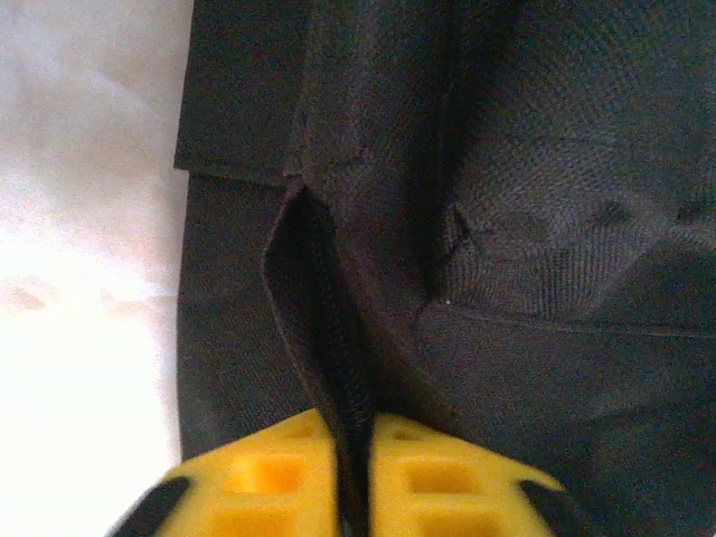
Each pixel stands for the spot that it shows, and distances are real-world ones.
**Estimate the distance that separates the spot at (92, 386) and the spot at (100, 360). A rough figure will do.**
About 1 centimetre

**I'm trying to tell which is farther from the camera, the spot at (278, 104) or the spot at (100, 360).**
The spot at (100, 360)

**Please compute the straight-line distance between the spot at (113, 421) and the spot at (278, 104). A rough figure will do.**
About 13 centimetres

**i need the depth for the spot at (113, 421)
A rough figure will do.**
About 16 centimetres

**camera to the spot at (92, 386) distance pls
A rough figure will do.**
About 16 centimetres

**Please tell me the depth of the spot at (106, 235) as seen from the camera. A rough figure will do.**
About 15 centimetres

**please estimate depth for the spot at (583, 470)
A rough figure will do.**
About 14 centimetres

